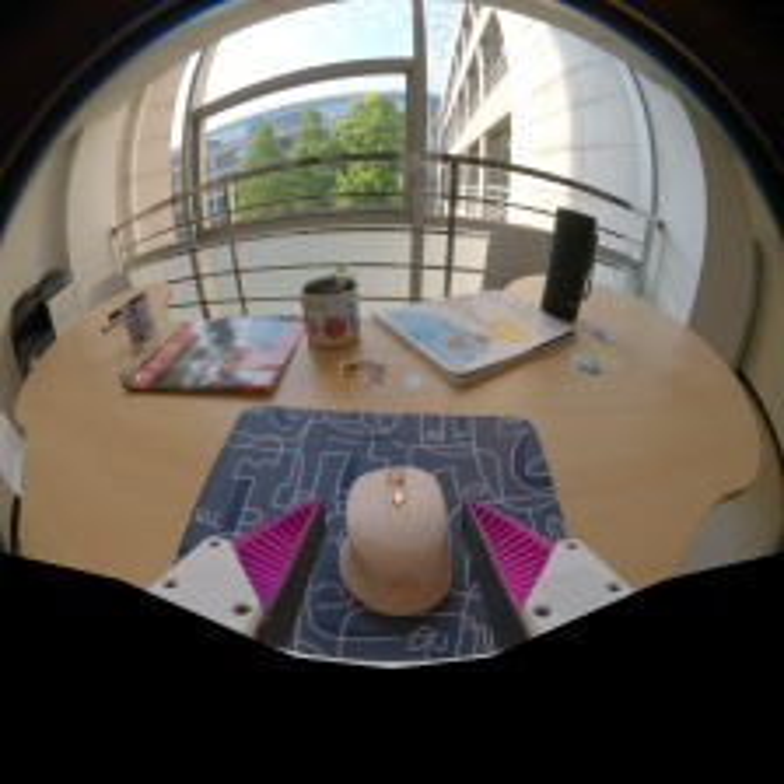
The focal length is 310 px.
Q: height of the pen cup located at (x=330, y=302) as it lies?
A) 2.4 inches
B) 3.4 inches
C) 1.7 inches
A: B)
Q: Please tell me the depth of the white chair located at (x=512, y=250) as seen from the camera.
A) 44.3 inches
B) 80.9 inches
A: A)
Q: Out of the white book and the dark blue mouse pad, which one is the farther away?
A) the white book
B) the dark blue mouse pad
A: A)
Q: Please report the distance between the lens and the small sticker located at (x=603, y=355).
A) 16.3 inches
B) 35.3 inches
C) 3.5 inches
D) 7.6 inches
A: A)
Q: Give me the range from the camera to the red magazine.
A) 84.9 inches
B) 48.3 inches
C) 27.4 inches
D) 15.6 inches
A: D)
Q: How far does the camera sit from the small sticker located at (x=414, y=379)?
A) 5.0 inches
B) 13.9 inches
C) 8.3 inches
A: B)
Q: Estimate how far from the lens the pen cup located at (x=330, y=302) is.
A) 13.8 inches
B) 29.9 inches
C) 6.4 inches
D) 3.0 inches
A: A)
